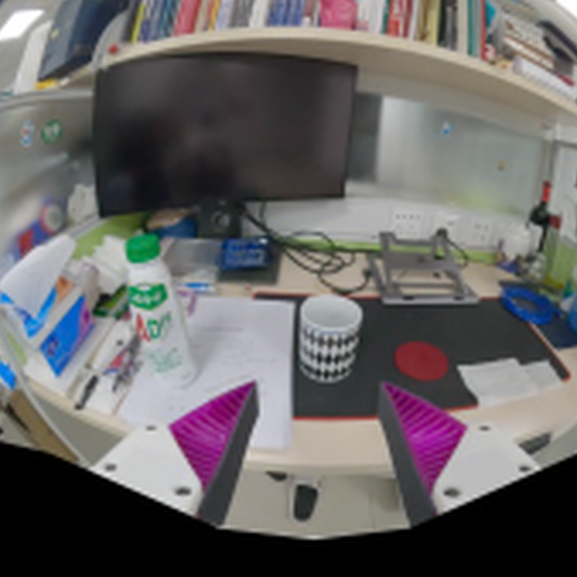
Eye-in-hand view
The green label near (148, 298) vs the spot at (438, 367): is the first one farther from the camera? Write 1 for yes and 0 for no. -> 0
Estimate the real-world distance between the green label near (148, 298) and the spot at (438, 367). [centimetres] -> Approximately 41.6 cm
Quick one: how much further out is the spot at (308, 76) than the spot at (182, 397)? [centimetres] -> Approximately 14.2 cm
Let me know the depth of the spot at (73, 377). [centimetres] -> Approximately 34.2 cm
